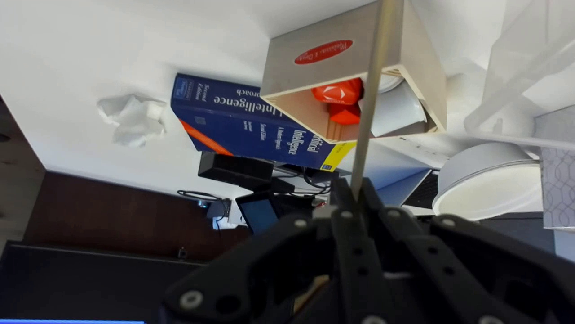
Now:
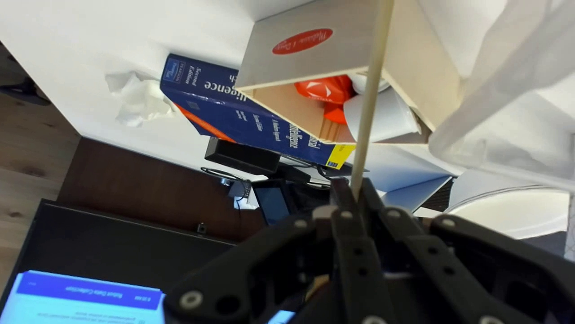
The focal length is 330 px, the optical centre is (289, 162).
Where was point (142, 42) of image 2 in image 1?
[151, 64]
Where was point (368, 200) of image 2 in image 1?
on the gripper
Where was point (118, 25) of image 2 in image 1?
[130, 49]
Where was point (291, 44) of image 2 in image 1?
[313, 54]
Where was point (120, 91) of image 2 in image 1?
[118, 114]
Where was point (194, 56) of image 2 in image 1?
[201, 75]
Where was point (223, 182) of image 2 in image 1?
[200, 204]
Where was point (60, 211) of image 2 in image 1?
[28, 251]
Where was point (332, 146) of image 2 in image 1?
[332, 147]
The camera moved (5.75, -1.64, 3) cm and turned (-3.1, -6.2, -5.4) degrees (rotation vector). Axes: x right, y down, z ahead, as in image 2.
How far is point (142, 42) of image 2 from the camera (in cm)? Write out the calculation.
Match in image 1: (151, 64)
Lens distortion: small
Without the rotation = (151, 64) rotated by (3.1, 6.2, 5.4) degrees = (199, 38)
Shift in x = 199 - 142 = 57 px
Pixels from centre = 199 - 289 = -90 px
Depth = (focal length × move right - pixels from centre × move ahead) / shift = (330 × 5.75 - (-90) × 3) / 57 = (1897.5 - (-270)) / 57 = 2167.5 / 57 = 38.0 cm
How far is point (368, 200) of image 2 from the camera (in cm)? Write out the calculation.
Match in image 1: it moves with the camera, so can't triangulate
Depth ≈ 14.2 cm
